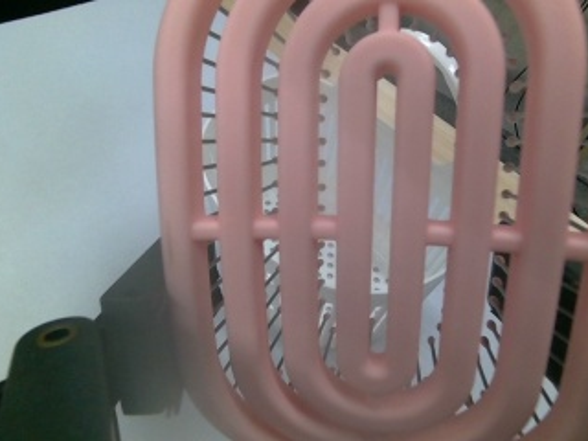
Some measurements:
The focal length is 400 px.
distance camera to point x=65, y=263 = 27.9 cm
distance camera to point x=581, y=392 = 6.5 cm
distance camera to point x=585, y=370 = 6.4 cm
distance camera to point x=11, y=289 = 26.7 cm
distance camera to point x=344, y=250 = 6.5 cm
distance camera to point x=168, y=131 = 7.1 cm
